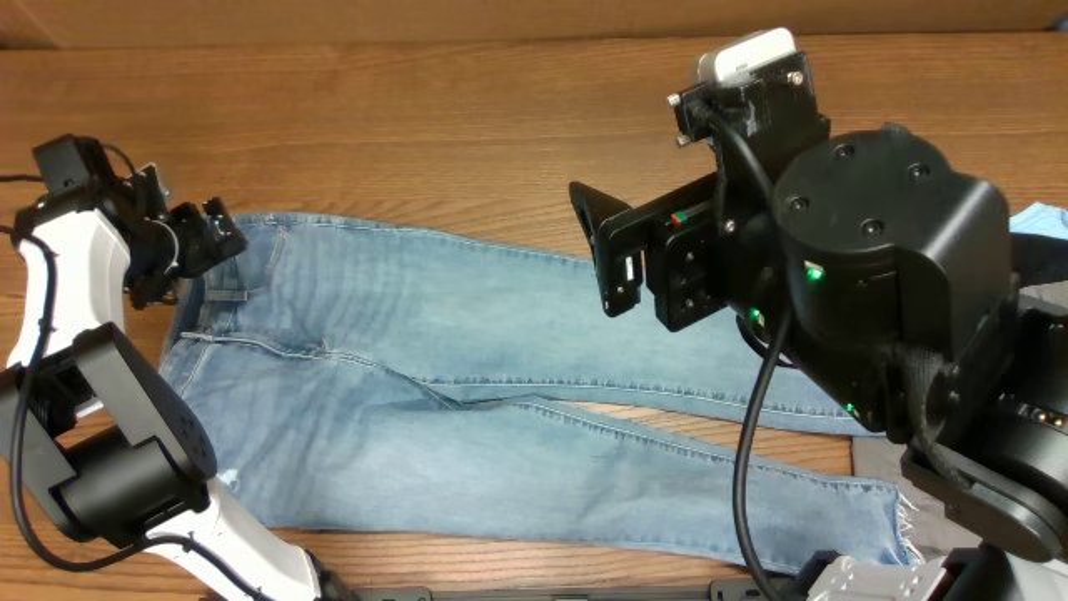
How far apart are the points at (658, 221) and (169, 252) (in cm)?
58.0
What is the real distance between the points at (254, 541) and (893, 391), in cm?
49.8
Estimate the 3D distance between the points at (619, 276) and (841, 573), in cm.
42.2
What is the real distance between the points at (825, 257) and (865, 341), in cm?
4.8
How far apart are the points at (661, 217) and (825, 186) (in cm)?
10.7
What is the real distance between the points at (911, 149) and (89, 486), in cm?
49.2
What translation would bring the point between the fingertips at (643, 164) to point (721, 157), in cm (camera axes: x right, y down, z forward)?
4.9, -0.5, 0.7
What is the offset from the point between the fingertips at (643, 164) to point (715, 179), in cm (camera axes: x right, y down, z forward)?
2.4, 2.1, -7.8
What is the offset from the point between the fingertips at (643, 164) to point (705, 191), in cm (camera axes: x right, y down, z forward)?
1.8, 2.8, -8.4
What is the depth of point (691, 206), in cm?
36.4
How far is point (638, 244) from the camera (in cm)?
37.7
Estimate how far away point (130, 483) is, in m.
0.482
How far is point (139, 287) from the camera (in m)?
0.798
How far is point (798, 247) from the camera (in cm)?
25.9
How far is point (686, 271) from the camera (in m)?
0.373
